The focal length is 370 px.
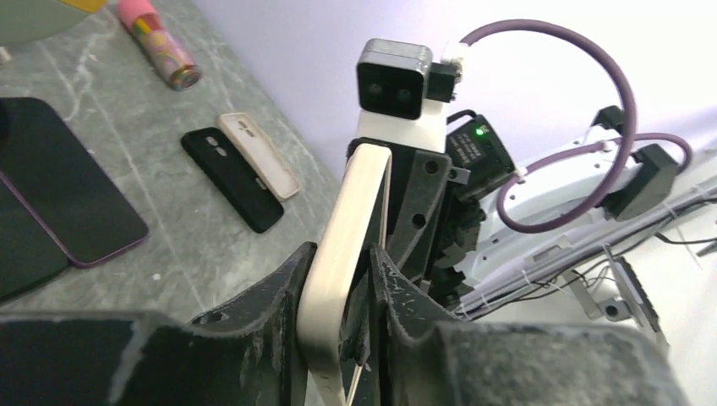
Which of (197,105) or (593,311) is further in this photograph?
(593,311)

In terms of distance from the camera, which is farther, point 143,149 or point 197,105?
point 197,105

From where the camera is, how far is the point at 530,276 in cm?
81.1

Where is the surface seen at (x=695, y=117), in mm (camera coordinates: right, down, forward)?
(668, -174, 714)

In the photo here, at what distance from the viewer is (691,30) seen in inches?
25.85

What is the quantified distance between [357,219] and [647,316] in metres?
0.77

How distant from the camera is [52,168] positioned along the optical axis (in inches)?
11.08

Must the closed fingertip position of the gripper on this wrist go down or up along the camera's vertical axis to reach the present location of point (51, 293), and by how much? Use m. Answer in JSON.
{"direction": "down", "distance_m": 0.042}

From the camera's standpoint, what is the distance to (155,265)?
12.37 inches

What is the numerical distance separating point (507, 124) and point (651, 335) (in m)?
0.47

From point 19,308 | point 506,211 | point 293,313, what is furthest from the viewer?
point 506,211

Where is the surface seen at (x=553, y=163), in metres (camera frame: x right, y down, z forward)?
(0.201, -0.043, 0.373)

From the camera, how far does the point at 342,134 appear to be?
0.79 metres

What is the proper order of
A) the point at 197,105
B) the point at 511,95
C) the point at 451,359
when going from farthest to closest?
the point at 511,95 → the point at 197,105 → the point at 451,359

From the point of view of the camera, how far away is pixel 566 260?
78.6cm

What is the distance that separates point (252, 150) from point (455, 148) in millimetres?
350

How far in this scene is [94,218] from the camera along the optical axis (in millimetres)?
286

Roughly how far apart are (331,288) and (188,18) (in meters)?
0.71

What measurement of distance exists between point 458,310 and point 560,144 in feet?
1.40

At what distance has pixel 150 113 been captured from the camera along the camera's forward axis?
0.42 m

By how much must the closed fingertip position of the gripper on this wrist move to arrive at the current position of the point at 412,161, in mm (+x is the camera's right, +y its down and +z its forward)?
(38, -43, 68)

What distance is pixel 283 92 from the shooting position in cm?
77.4

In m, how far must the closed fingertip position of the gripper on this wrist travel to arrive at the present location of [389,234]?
0.07

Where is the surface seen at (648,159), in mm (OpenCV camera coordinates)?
(287, -45, 356)

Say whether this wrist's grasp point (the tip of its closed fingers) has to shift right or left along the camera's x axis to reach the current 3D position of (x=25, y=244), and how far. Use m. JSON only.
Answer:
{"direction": "left", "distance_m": 0.214}

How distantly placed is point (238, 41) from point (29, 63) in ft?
1.56

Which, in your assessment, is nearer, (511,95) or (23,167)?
(23,167)
